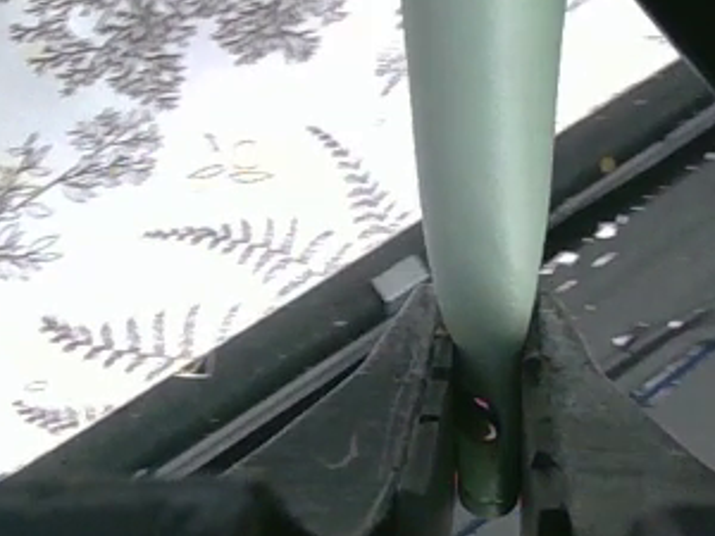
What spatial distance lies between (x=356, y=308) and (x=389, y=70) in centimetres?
6.2

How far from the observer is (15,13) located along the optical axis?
21.0 cm

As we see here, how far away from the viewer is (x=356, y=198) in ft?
0.83

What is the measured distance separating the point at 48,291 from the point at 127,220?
0.02m

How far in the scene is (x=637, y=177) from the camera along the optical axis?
0.951ft

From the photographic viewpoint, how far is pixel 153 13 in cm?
22.0

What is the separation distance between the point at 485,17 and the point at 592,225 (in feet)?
0.66

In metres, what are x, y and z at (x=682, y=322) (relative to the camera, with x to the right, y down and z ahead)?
(0.101, 0.017, 0.310)

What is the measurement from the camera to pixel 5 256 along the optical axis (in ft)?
0.74

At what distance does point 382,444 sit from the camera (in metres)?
0.09

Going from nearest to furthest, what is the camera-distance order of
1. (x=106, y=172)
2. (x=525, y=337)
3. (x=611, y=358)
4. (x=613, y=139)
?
1. (x=525, y=337)
2. (x=106, y=172)
3. (x=613, y=139)
4. (x=611, y=358)

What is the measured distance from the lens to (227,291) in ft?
0.82

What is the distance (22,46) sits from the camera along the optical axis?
0.698ft

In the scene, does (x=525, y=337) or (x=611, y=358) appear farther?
(x=611, y=358)

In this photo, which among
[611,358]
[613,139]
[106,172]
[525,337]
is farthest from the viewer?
[611,358]

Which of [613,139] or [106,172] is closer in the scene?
[106,172]

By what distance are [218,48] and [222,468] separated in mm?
106

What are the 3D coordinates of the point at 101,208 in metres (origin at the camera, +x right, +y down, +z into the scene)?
(-0.054, -0.013, 0.231)

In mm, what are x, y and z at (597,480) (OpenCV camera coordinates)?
(19, 16, 79)

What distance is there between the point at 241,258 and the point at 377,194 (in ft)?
0.12

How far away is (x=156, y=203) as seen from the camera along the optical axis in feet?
0.77

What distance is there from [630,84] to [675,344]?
87 millimetres
